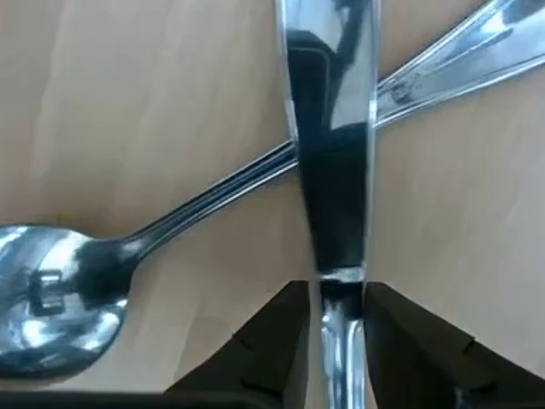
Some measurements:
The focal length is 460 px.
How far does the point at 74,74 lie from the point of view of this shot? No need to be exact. 11 cm
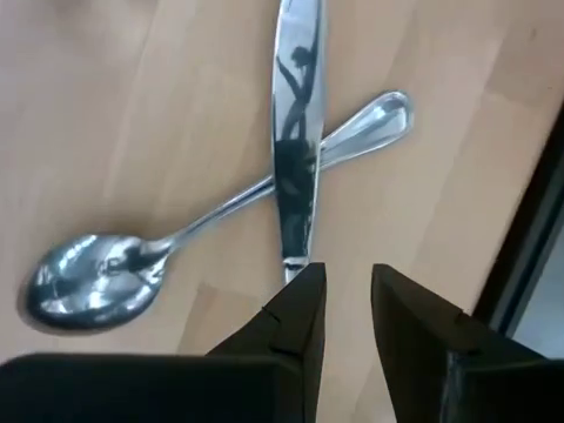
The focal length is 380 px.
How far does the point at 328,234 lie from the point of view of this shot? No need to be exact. 18 cm
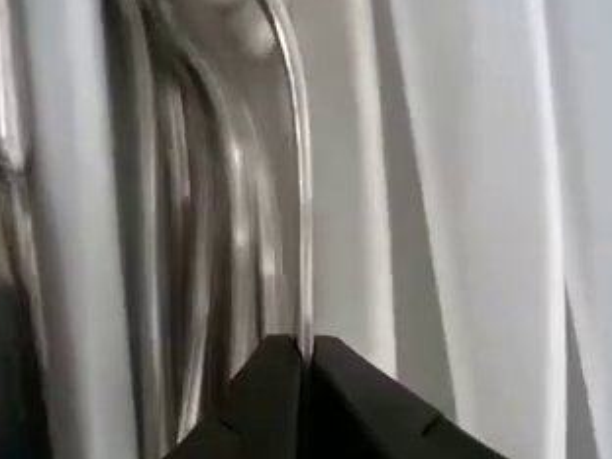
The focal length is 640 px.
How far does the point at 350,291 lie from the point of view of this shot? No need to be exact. 14 cm
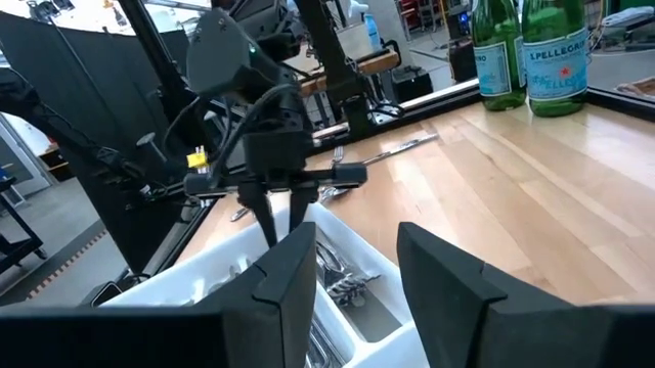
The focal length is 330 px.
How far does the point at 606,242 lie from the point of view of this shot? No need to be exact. 29 cm
